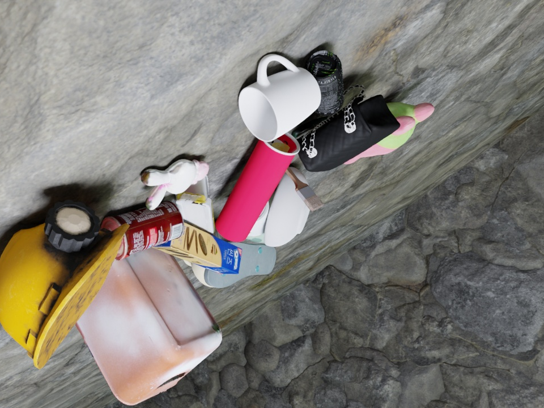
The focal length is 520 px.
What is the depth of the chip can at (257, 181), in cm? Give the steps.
Edge pixels: (285, 134), (222, 238)
Physical size across the view ≈ 21.7 cm
Size in the image = sqrt((285 - 222)^2 + (238 - 134)^2) = 122 px
Depth = focal length * physical size / size in the image = 520 * 21.7 / 122 = 92.5 cm
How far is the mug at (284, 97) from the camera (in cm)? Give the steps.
Edge pixels: (302, 68), (257, 138)
Physical size across the view ≈ 11.5 cm
Size in the image = sqrt((302 - 257)^2 + (138 - 68)^2) = 83 px
Depth = focal length * physical size / size in the image = 520 * 11.5 / 83 = 72.0 cm
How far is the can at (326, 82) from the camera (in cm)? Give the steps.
Edge pixels: (321, 50), (331, 114)
Physical size across the view ≈ 9.9 cm
Size in the image = sqrt((331 - 321)^2 + (114 - 50)^2) = 65 px
Depth = focal length * physical size / size in the image = 520 * 9.9 / 65 = 79.2 cm
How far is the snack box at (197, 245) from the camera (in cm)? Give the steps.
Edge pixels: (164, 243), (237, 273)
Physical size across the view ≈ 15.3 cm
Size in the image = sqrt((237 - 164)^2 + (273 - 243)^2) = 79 px
Depth = focal length * physical size / size in the image = 520 * 15.3 / 79 = 100.7 cm
